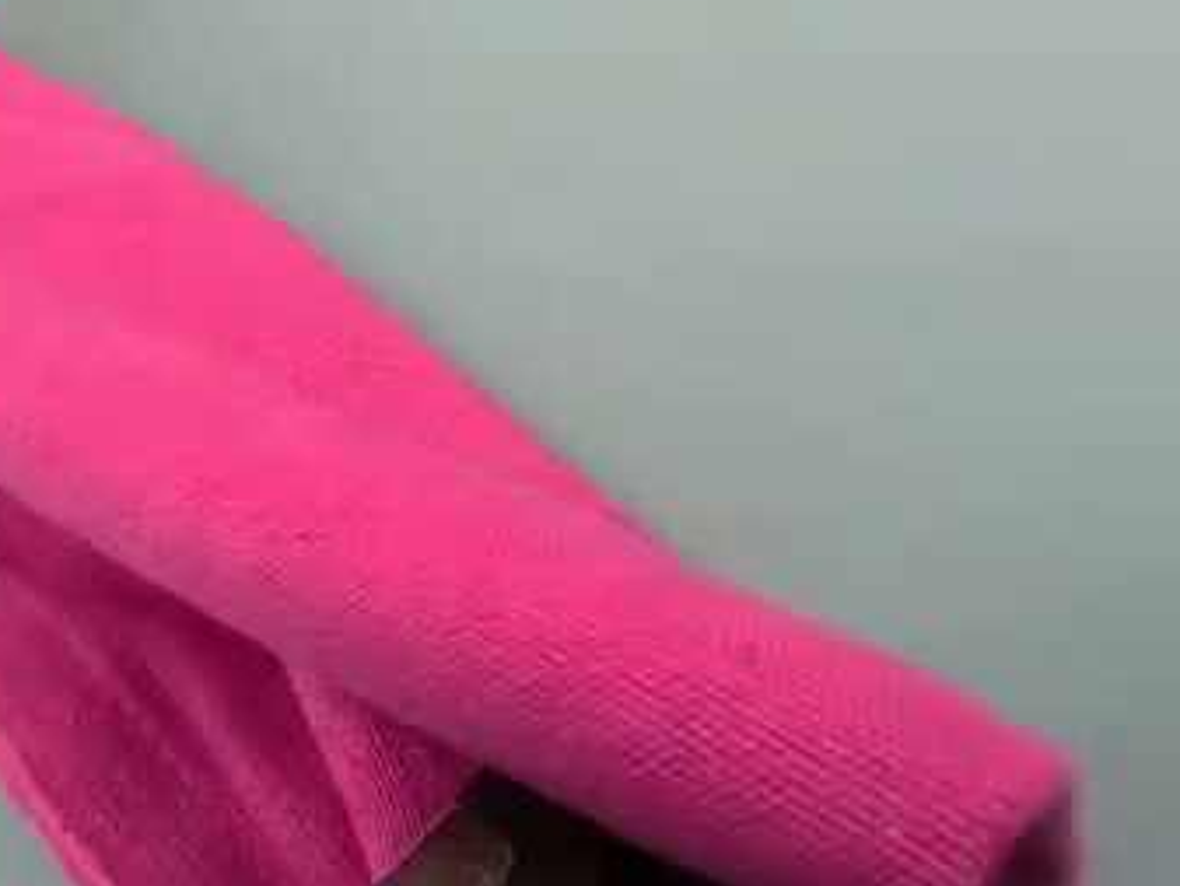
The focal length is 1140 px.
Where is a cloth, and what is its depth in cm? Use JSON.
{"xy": [250, 586], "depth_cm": 9.8}
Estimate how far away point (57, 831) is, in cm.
12.7
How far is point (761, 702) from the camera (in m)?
0.073
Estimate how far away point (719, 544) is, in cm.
12.2
